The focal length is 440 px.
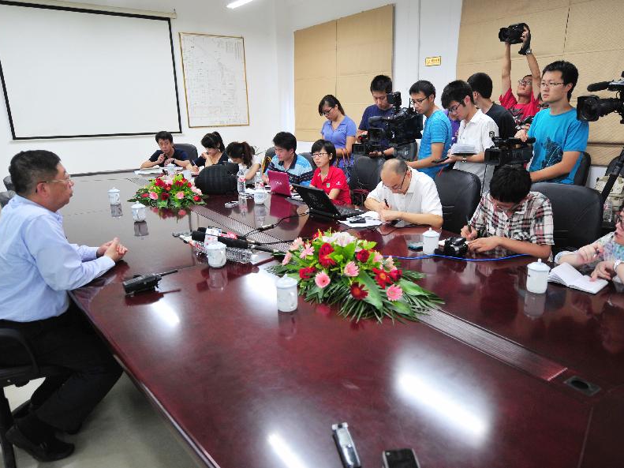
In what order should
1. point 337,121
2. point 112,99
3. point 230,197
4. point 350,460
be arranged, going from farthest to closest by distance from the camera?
point 112,99, point 337,121, point 230,197, point 350,460

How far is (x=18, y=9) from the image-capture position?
546 cm

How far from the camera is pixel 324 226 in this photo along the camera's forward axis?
7.95 ft

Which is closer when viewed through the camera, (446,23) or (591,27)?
(591,27)

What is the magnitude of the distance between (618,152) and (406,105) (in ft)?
8.32

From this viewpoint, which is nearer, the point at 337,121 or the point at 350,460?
the point at 350,460

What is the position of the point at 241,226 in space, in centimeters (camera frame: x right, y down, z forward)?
(-40, -4, 252)

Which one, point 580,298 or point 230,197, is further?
point 230,197

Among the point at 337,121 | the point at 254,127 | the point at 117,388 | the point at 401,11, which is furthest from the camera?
the point at 254,127

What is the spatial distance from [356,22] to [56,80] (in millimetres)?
4039

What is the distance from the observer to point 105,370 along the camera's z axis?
1.74m

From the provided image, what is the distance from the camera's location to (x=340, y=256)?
4.98 ft

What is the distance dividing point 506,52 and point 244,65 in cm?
453

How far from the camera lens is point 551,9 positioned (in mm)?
3920

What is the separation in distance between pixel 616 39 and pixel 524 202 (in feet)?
8.71

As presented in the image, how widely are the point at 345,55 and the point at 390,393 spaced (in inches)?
236

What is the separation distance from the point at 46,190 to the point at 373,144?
97.7 inches

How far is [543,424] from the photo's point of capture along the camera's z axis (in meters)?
0.90

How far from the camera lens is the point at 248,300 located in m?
1.53

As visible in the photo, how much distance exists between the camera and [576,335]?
48.7 inches

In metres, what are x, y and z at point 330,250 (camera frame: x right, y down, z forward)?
(0.06, 0.06, 1.53)

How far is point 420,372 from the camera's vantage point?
3.57 ft

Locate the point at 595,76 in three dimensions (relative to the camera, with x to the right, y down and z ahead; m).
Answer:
(2.45, -1.36, 3.74)
